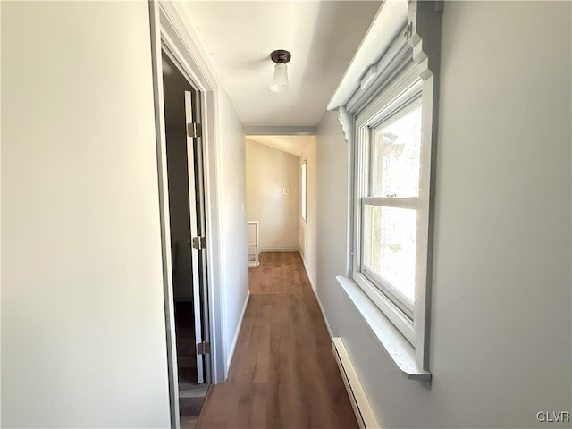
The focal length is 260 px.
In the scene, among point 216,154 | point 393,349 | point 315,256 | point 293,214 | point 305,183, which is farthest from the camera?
point 293,214

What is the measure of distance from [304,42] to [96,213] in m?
1.27

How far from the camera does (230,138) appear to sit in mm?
2209

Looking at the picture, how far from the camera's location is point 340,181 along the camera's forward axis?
2.02m

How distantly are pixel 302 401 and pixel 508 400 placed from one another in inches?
58.7

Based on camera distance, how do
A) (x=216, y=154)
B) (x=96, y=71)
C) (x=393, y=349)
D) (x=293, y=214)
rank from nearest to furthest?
(x=96, y=71)
(x=393, y=349)
(x=216, y=154)
(x=293, y=214)

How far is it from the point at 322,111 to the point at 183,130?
1.59 metres

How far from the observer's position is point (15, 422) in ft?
1.31

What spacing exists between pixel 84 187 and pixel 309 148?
143 inches

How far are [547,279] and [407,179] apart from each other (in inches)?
31.2

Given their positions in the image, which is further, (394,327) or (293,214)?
(293,214)

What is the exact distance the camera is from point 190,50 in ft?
3.96

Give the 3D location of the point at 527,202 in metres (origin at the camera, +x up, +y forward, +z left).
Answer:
(0.02, 0.51, -0.48)

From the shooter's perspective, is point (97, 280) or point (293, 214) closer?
point (97, 280)

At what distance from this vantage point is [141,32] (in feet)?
2.54

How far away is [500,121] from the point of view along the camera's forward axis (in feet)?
1.88

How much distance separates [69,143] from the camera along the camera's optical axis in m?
0.50

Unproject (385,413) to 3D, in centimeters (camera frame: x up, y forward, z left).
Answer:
(-96, 124, -48)

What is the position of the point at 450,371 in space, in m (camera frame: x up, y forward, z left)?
(-0.45, 0.74, -0.48)

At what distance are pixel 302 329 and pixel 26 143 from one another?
2625mm

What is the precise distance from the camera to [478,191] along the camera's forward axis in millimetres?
635

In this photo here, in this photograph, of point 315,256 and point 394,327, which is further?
point 315,256

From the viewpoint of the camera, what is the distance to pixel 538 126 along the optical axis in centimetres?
48
